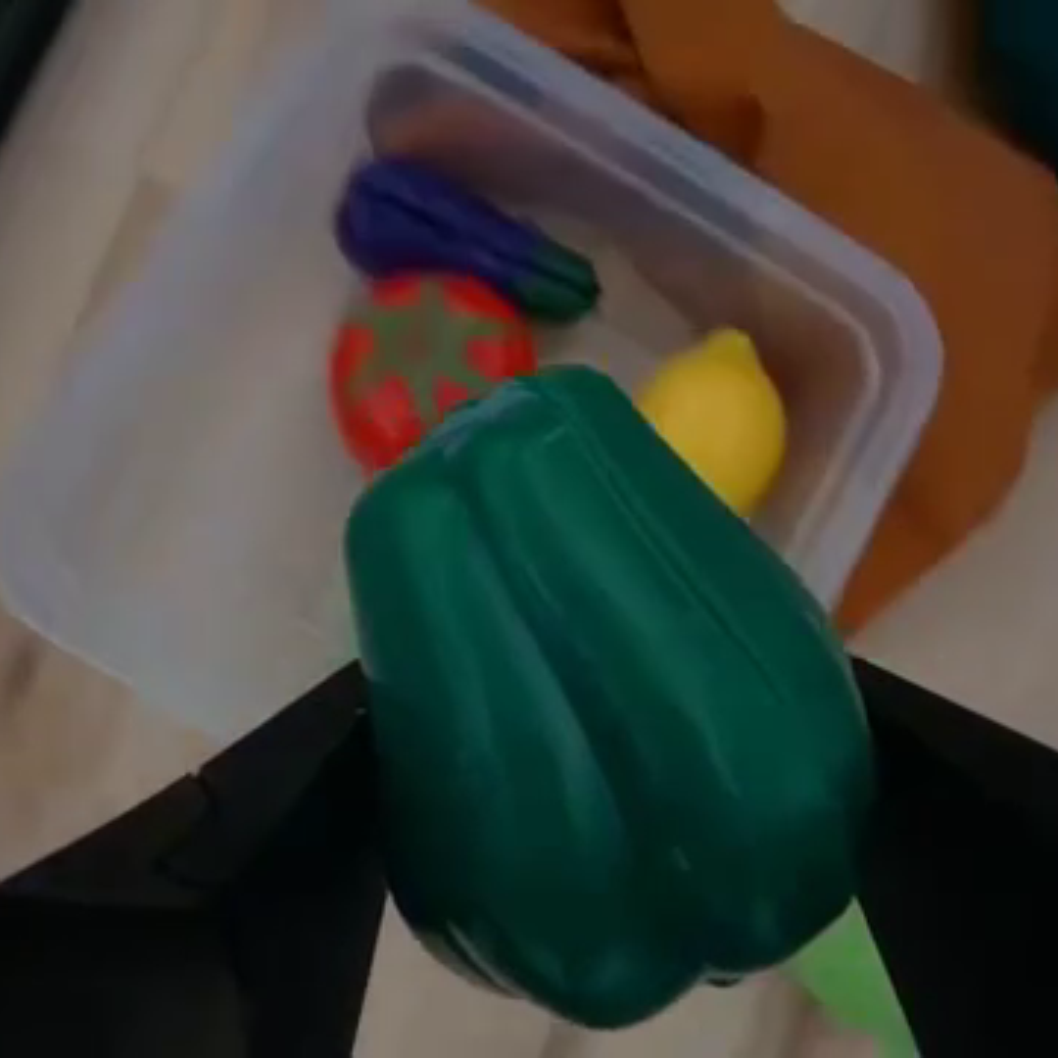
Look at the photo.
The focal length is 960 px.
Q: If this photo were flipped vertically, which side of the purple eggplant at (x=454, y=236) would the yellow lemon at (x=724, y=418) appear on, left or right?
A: right
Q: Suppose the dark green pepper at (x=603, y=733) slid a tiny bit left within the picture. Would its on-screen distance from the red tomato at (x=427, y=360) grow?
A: no
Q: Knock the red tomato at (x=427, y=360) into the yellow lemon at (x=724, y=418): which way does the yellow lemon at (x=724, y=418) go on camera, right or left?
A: right
